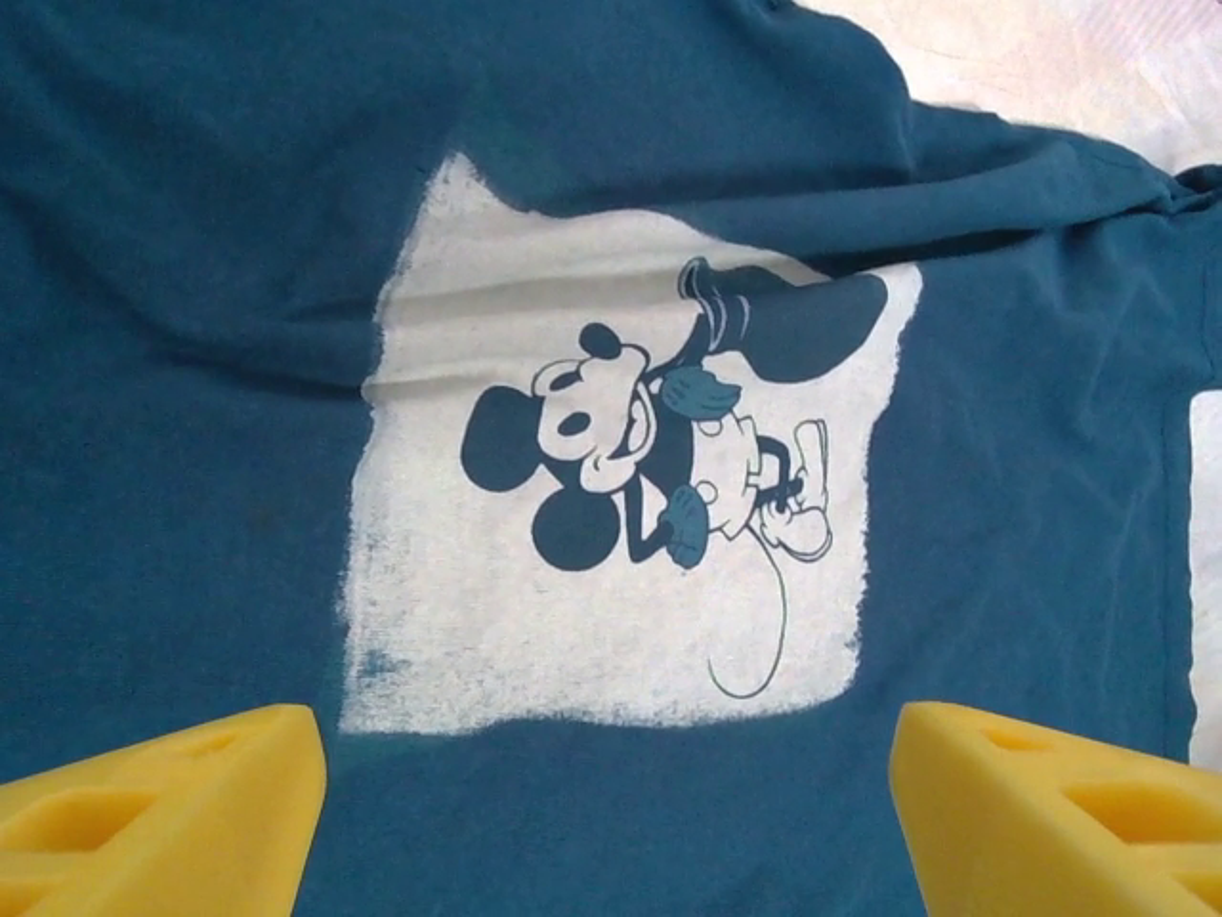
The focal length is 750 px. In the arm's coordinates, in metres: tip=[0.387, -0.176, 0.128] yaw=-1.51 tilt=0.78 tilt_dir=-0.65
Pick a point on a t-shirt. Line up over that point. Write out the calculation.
T-shirt: at (592, 400)
Spot straight below the gripper: (370, 650)
Offset right in the picture: about 0.061 m
Offset up in the picture: about 0.065 m
Picture right, in the arm's axes = (cos(yaw), sin(yaw)) = (cos(-1.51), sin(-1.51)) = (0.061, -0.998)
Picture up, in the arm's axes = (-sin(yaw), cos(yaw)) = (0.998, 0.061)
Move = offset right * picture right + offset up * picture up = 0.061 * (0.061, -0.998) + 0.065 * (0.998, 0.061) = (0.069, -0.057) m
Target = tip + move = (0.387, -0.176) + (0.069, -0.057) = (0.456, -0.233) m
Distance to move = sqrt(0.069^2 + (-0.057)^2) = 0.089 m
Lined up already (within 0.02 m)? 0.089 >= 0.02, so no
